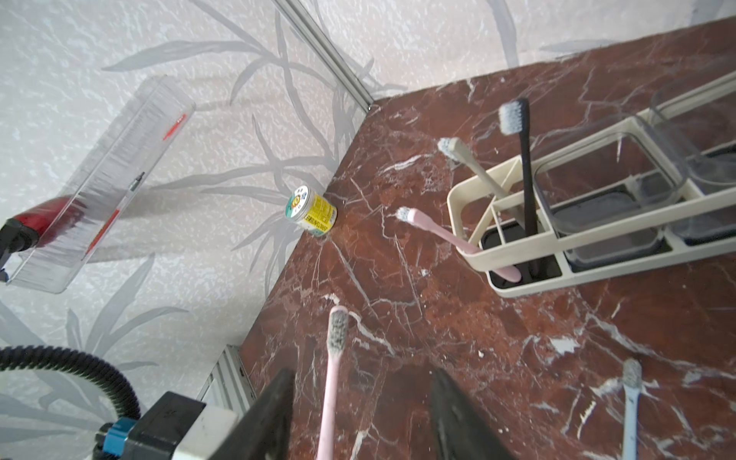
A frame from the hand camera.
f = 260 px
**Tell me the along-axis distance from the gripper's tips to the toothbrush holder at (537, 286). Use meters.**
0.156 meters

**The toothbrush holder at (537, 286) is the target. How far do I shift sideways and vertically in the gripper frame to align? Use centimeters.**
Right: 18.4 centimeters and down: 8.0 centimeters

